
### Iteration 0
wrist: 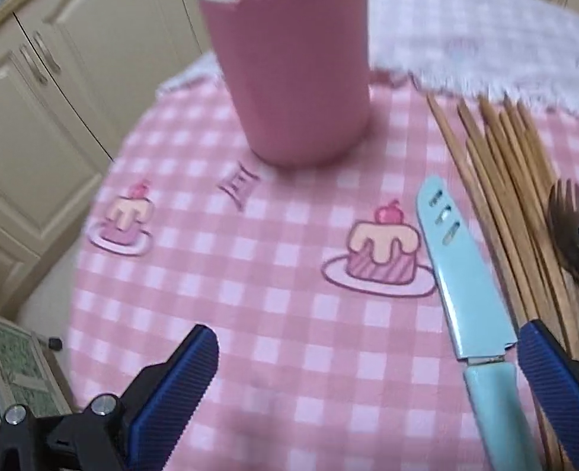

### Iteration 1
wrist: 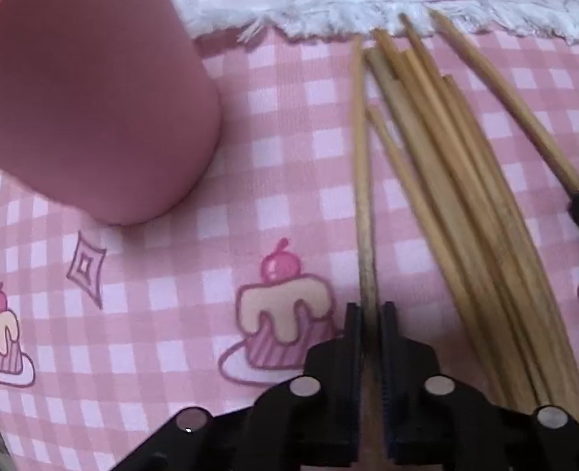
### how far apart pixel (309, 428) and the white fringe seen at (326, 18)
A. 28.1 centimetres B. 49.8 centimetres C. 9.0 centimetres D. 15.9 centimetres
D.

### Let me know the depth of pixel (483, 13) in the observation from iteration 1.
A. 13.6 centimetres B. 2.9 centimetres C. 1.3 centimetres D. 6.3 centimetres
A.

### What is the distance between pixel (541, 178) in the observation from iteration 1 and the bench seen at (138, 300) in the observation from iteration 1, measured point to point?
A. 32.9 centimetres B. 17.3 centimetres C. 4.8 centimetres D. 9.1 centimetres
B.

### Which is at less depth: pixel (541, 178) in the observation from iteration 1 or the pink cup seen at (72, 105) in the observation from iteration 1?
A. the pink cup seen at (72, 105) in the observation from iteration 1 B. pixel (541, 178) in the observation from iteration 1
A.

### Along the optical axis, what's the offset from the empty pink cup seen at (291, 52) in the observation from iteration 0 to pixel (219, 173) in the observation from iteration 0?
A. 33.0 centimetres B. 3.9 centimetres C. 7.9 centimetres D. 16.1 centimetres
C.

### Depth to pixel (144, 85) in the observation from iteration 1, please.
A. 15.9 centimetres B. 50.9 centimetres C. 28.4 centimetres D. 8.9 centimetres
D.

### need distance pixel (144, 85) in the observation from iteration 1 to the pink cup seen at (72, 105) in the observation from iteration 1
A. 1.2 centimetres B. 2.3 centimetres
B.

